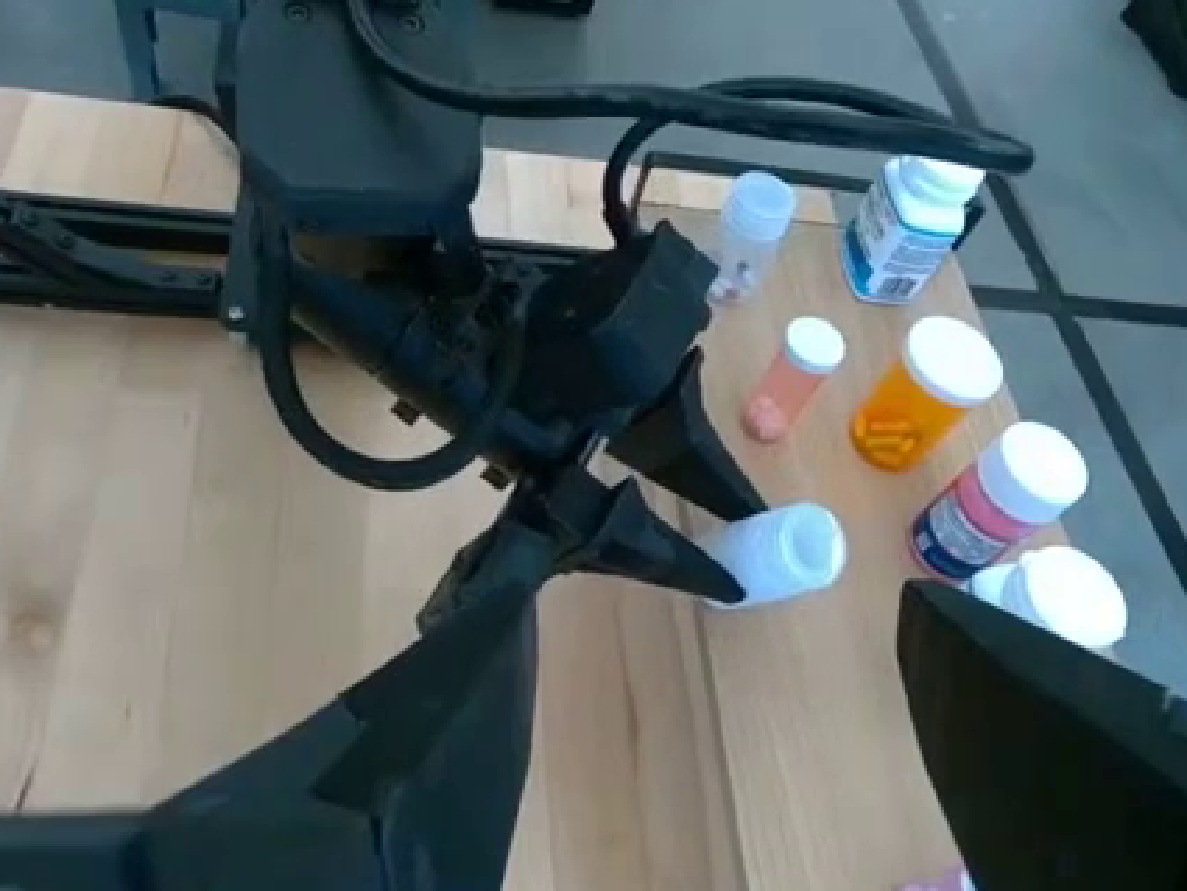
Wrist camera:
Determine whether the white cap at pixel [950, 356] is narrower than 3 cm.
A. No
B. Yes
A.

Figure out whether the tiny pink bottle at pixel [814, 347] or the white bottle at pixel [906, 224] is nearer the camera.
A. the white bottle
B. the tiny pink bottle
B.

